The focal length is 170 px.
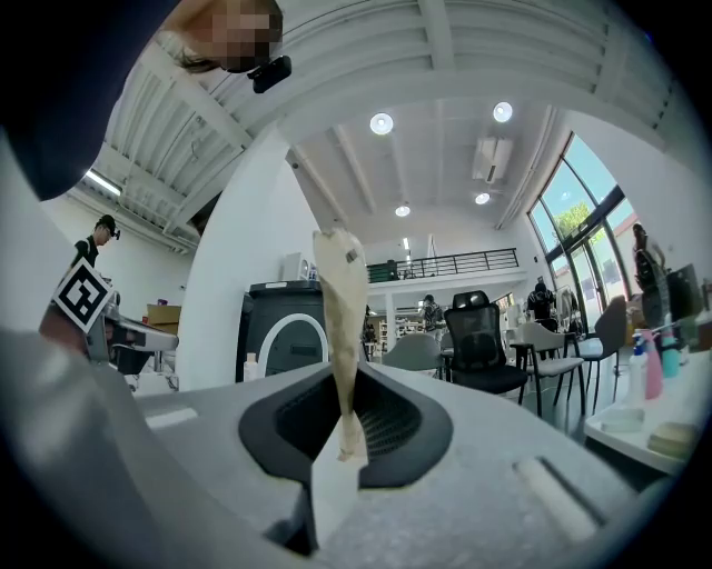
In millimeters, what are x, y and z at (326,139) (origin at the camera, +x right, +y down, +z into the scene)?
(-799, -4092, 3929)

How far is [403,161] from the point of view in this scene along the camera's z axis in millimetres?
4371

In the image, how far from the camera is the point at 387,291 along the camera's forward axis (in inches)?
226.72

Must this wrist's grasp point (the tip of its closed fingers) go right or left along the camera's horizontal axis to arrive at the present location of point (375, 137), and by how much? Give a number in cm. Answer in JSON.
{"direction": "right", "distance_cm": 59.9}

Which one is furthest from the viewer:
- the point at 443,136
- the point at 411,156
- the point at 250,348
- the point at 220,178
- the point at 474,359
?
the point at 411,156

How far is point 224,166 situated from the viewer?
1275mm

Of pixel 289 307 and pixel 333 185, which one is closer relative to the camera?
pixel 289 307

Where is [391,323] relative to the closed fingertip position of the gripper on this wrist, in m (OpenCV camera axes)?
(1.289, 1.413, 5.636)

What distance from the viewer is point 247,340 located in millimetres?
793

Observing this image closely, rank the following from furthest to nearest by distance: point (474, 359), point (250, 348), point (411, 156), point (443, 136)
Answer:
point (411, 156), point (443, 136), point (474, 359), point (250, 348)

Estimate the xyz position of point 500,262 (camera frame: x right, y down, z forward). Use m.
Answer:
(4.916, -0.660, 4.633)

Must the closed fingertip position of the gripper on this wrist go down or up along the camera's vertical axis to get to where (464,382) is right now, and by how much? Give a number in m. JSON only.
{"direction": "down", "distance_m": 0.615}

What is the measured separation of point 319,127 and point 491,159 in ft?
14.62

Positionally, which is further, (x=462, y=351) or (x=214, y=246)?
(x=462, y=351)

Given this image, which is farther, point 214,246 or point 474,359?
point 474,359

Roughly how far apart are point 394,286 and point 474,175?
14.265 ft

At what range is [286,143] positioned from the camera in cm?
117.3

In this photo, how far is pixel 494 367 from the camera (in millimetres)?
1066

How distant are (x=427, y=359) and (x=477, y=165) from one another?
5.25 m

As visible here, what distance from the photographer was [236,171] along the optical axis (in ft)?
2.95

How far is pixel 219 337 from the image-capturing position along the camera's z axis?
2.112ft

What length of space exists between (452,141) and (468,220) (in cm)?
287.9

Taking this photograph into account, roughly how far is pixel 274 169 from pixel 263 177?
159mm

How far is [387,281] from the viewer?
19.137ft

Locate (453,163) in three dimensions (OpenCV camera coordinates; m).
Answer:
(3.003, -3.608, 4.062)

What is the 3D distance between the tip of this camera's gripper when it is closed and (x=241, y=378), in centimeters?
97.1

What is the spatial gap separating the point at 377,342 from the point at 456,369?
5383 millimetres
